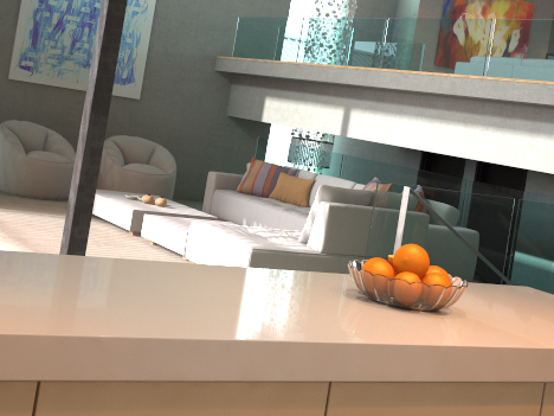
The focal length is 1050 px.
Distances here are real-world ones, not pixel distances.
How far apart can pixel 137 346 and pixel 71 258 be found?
76cm

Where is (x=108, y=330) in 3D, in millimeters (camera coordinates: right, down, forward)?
(-305, 218, 1936)

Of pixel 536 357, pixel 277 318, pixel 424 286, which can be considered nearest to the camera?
pixel 277 318

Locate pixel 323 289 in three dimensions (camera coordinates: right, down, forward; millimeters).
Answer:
(123, 210, 2774)

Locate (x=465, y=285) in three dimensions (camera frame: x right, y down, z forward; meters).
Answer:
(0.49, 0.20, 2.74)

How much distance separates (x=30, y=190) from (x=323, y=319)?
374 inches

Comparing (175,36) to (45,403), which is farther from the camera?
(175,36)

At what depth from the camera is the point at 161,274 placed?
8.57ft

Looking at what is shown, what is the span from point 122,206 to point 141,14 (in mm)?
4106

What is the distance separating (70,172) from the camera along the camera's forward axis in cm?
1173

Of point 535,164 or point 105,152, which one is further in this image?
point 105,152

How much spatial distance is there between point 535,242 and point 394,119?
305 centimetres

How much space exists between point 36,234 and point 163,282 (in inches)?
266

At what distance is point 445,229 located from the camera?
25.6ft

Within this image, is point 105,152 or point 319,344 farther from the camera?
point 105,152

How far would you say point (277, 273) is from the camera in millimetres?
2931

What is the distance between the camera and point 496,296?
3158mm

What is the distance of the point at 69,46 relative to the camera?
506 inches

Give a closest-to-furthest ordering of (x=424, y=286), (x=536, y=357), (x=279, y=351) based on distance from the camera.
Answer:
1. (x=279, y=351)
2. (x=536, y=357)
3. (x=424, y=286)

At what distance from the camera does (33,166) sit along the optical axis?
1141 centimetres

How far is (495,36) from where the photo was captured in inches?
380

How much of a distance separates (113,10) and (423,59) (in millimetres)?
4829

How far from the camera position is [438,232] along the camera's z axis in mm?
7770
